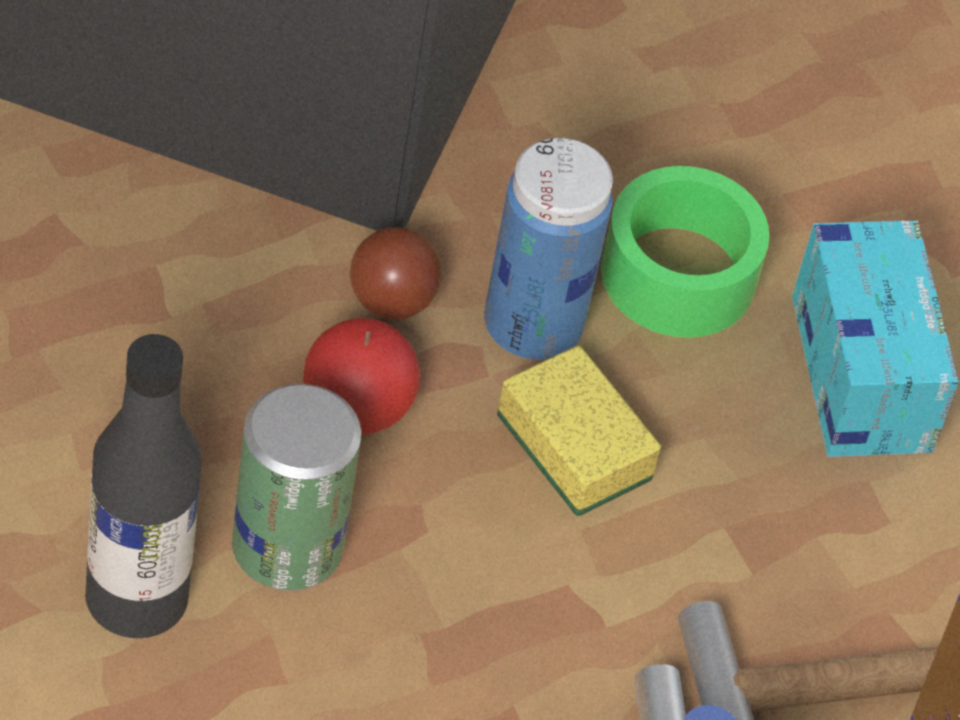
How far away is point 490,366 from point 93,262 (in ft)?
0.834

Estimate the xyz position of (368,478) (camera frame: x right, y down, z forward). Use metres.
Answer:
(-0.067, 0.071, 2.236)

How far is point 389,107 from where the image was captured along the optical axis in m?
2.259

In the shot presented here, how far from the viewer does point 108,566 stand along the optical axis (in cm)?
210.0

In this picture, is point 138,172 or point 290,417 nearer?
point 290,417

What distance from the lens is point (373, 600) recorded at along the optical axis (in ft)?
7.166

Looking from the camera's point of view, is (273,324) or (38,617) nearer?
(38,617)

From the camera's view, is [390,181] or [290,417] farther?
[390,181]

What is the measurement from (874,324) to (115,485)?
496 mm

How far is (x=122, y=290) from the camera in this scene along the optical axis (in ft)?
7.546

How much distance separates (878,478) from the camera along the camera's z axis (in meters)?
2.280

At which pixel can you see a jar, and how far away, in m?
(548, 248), 2.211 m

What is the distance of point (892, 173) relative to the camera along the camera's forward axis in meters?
2.430

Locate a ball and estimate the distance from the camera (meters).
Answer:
(395,273), 2.268 meters

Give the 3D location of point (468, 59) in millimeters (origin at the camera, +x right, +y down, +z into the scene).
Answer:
(-7, -191, 2370)

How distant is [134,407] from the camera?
2001 mm

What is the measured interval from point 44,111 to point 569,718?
1.772 ft

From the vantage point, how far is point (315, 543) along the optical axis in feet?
7.028

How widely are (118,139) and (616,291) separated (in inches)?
13.08
